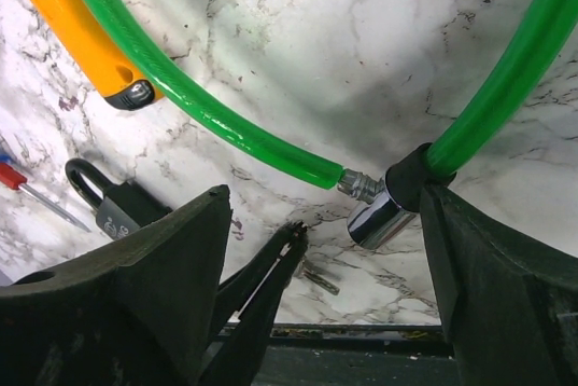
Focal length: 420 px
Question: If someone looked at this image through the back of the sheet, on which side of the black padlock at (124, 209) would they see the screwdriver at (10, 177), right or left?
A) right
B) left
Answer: A

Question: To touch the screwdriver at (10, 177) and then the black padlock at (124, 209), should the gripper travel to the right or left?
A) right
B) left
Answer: A

